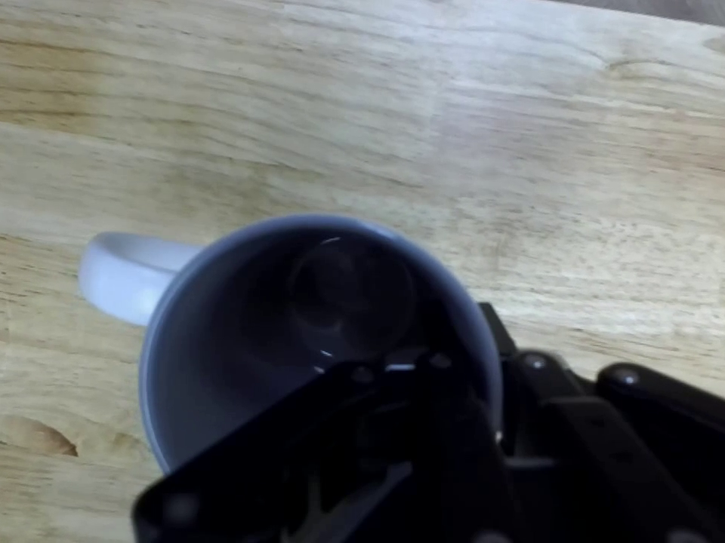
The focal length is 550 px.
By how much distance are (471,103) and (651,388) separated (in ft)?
0.532

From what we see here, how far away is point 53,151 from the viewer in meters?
0.252

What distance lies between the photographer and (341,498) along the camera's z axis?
0.382ft

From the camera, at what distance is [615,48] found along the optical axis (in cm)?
24.0

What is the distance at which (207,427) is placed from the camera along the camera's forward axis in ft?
0.487

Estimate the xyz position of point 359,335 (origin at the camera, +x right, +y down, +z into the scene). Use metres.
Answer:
(-0.001, 0.028, 0.243)

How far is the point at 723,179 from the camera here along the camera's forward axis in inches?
9.64

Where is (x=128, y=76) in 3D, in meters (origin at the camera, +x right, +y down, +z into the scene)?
(-0.104, -0.087, 0.247)

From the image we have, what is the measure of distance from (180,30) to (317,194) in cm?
9.4

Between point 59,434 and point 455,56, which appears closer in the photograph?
point 455,56

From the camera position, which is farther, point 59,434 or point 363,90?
point 59,434

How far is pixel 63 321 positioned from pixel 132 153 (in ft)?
0.282

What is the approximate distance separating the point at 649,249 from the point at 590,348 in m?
0.052

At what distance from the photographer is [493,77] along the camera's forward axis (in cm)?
24.3

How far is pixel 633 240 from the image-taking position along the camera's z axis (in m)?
0.249

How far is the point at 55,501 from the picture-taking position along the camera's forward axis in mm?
270

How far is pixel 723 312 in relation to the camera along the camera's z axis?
9.88 inches

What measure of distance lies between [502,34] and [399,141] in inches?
2.50

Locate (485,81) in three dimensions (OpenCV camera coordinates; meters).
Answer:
(0.054, -0.083, 0.243)

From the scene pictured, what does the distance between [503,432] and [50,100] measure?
240 millimetres
